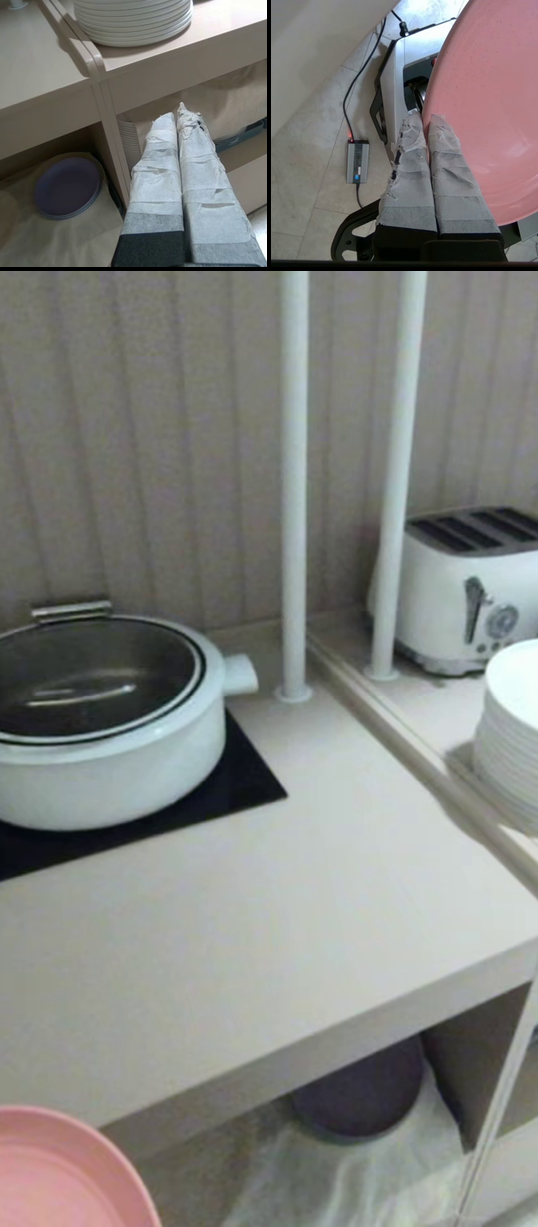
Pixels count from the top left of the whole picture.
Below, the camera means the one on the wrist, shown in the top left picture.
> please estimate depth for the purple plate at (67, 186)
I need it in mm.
Roughly 810 mm from the viewpoint.
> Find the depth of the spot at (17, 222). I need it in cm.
It's about 77.2 cm away.
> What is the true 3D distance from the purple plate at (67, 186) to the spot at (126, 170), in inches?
Roughly 9.2 in in a straight line.
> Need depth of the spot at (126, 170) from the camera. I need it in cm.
I'd estimate 66.3 cm.
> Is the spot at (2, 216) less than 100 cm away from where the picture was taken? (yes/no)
yes
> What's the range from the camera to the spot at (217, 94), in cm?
Looks like 78.6 cm.
